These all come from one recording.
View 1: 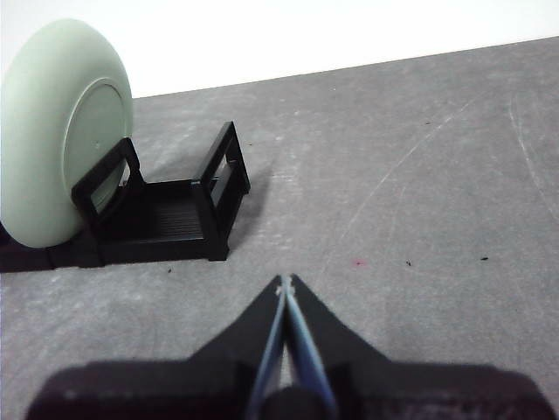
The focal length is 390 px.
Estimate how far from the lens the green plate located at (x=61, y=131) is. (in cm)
about 28.7 centimeters
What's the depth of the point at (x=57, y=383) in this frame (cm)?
about 5.3 centimeters
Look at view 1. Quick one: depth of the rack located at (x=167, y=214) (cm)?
about 40.6 centimeters
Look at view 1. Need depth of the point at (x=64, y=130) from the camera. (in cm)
about 29.0 centimeters
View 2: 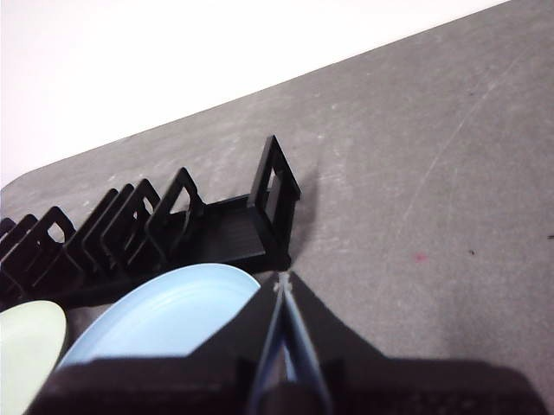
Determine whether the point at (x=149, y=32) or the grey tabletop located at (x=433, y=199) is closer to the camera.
the grey tabletop located at (x=433, y=199)
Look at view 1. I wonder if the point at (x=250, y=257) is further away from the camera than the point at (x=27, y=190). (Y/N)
Y
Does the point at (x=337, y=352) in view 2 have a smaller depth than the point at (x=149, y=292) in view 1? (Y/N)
Y
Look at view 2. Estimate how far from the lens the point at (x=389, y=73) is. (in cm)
about 60.0 centimeters
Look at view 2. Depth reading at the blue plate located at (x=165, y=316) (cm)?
about 32.9 centimeters
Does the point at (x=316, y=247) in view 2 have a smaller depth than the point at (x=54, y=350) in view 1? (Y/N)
N
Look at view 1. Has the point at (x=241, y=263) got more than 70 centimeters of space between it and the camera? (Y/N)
N
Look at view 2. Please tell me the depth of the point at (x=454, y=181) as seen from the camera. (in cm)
about 35.6 centimeters
